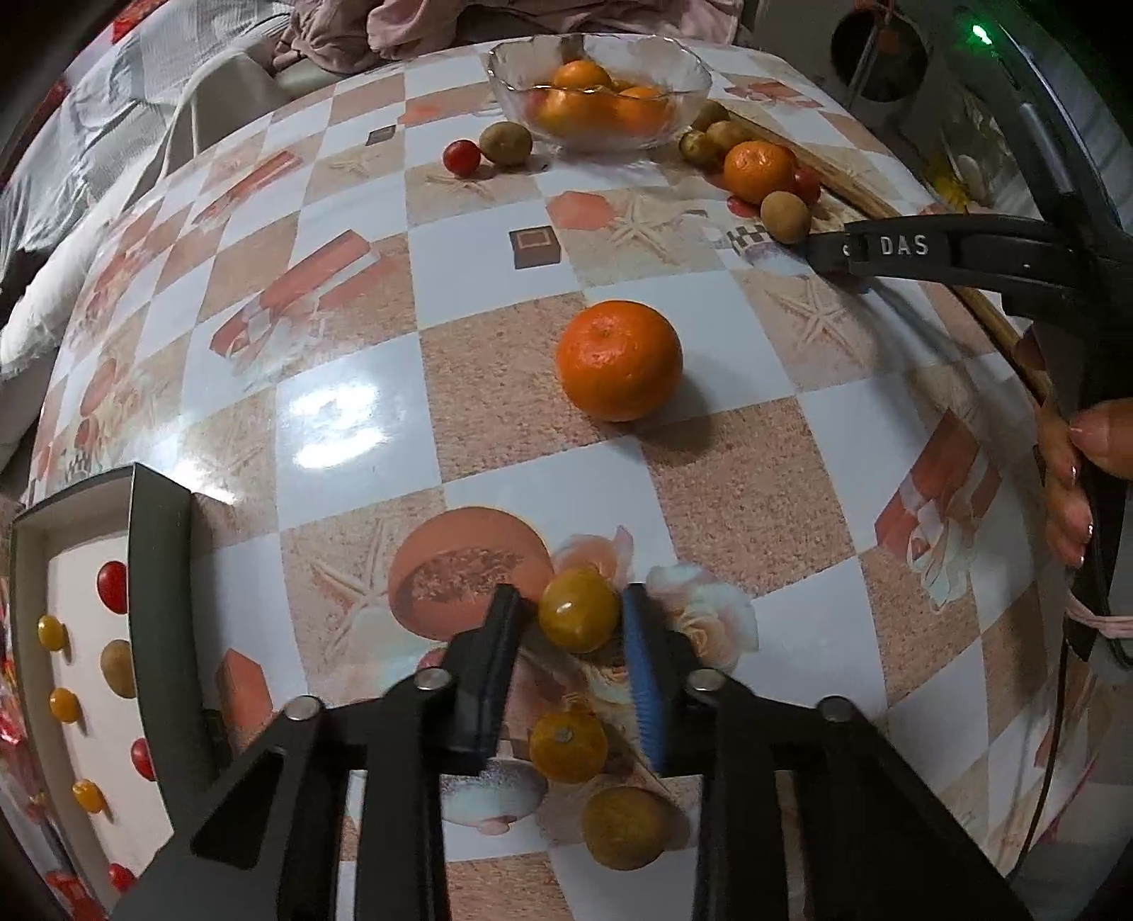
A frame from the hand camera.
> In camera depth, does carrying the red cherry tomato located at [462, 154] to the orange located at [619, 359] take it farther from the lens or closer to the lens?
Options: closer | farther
closer
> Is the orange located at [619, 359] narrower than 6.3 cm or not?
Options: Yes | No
Yes
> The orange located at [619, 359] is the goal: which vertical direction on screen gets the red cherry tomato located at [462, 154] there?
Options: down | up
down
